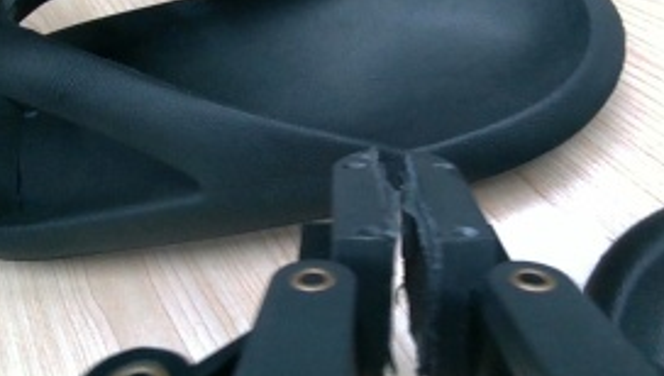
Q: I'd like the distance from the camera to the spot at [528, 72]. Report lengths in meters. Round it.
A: 0.16
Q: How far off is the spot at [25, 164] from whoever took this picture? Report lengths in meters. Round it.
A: 0.22
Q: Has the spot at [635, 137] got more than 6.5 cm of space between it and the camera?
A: yes
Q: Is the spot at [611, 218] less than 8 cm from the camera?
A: no
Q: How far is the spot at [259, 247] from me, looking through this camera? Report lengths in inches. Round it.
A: 7
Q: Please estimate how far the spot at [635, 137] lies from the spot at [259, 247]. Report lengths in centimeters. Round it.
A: 12
